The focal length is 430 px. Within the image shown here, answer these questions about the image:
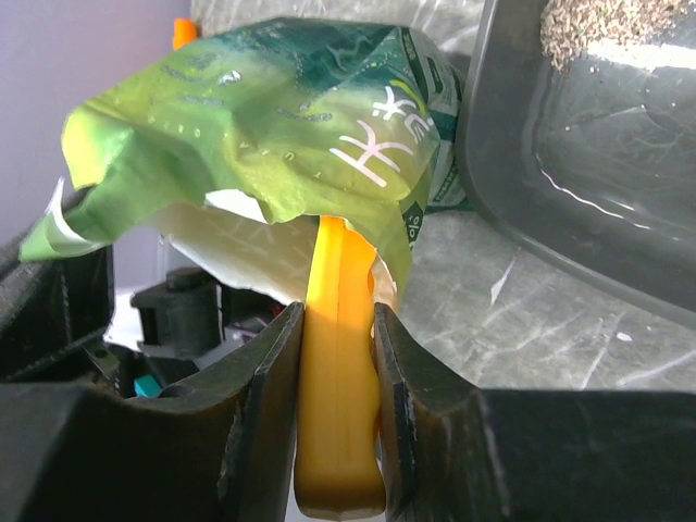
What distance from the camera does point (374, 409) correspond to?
112 millimetres

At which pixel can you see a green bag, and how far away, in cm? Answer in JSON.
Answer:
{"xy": [272, 120], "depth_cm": 19.8}

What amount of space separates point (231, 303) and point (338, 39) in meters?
0.304

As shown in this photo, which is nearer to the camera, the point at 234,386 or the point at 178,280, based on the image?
the point at 234,386

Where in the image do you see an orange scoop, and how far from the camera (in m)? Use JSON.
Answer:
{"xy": [339, 381], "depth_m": 0.115}

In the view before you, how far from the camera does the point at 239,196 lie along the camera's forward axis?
171 mm

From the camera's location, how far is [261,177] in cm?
17.2

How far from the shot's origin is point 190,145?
7.55 inches

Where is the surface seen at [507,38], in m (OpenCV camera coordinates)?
(0.086, -0.125, 0.241)

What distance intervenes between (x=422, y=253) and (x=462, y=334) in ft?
0.244

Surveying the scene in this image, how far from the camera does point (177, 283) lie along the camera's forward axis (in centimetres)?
41.8

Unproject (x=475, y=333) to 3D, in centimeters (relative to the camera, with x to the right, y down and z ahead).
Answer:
(9.6, 6.0, 34.3)

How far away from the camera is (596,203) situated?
0.863 feet

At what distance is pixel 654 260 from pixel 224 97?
0.805 feet

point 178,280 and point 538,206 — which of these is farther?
point 178,280

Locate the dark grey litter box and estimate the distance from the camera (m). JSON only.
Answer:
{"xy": [609, 174], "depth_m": 0.256}

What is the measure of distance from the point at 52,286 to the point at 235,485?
17.7cm

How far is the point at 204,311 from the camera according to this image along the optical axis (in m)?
0.424

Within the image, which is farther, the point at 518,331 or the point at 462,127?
the point at 518,331

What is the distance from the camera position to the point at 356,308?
132 millimetres
